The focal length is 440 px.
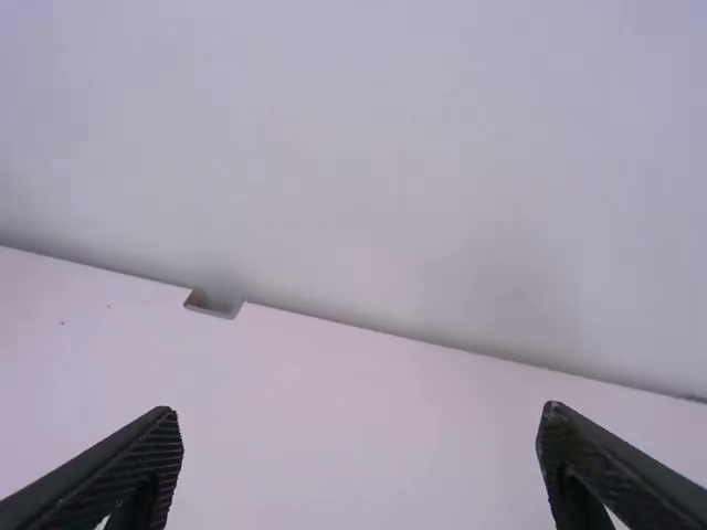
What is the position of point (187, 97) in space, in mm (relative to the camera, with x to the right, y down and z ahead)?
(-153, -157, 392)

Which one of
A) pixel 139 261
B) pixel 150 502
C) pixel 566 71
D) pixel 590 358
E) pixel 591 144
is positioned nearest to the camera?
pixel 150 502

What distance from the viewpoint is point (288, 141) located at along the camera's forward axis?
399 millimetres

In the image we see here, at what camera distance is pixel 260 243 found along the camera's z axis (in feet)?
1.599

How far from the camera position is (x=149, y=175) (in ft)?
1.506

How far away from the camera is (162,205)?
48.2 centimetres

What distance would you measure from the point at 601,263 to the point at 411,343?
0.215m

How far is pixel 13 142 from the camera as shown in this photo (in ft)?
1.543

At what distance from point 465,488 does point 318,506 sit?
132 millimetres

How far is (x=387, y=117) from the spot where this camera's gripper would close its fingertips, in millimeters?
317

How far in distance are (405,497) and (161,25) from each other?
1.478 ft

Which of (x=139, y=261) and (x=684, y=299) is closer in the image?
(x=684, y=299)

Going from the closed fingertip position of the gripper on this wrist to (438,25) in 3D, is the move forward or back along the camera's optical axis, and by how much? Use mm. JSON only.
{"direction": "forward", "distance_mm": 220}

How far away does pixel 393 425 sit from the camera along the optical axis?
42.5 cm

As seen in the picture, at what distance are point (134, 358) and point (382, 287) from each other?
0.275 m

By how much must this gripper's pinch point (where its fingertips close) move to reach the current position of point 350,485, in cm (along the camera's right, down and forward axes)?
(-0.4, 15.4, 28.3)

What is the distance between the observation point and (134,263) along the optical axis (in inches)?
21.81

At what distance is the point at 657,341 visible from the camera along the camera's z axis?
18.00 inches

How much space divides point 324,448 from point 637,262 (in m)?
0.340

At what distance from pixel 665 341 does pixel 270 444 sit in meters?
0.420

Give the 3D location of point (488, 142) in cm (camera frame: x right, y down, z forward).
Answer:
(11.2, -10.6, 36.1)

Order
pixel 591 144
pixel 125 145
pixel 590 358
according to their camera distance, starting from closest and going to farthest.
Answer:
pixel 591 144 → pixel 125 145 → pixel 590 358

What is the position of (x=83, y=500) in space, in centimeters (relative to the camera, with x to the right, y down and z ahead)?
(-4.0, 3.4, 6.3)

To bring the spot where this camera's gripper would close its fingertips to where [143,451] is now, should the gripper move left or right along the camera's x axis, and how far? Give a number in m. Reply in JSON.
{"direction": "left", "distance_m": 0.040}

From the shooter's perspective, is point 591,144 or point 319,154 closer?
point 591,144

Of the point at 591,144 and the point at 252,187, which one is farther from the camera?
the point at 252,187

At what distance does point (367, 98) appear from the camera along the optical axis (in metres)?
0.359
